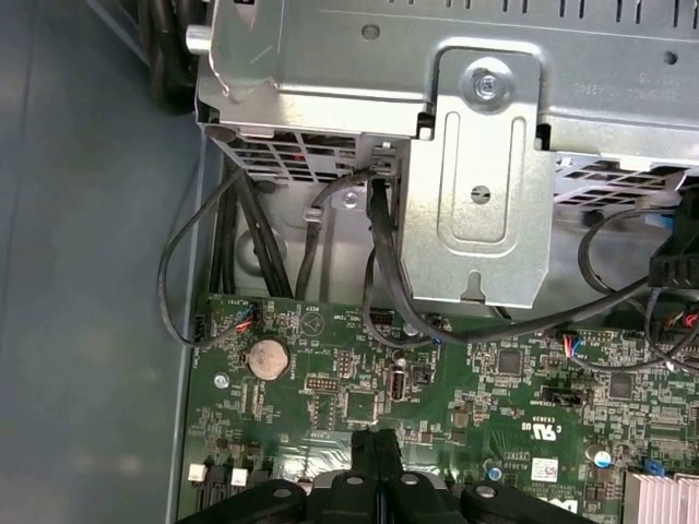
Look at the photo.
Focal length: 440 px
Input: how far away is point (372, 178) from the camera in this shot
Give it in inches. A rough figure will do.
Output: Point (372, 178) sits about 6 in away.
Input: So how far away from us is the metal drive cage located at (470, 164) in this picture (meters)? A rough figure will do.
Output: It's 0.14 m away.
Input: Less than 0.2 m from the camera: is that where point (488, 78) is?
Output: Yes
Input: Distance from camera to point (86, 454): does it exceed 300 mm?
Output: No
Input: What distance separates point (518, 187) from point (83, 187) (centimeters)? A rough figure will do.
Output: roughly 13 cm
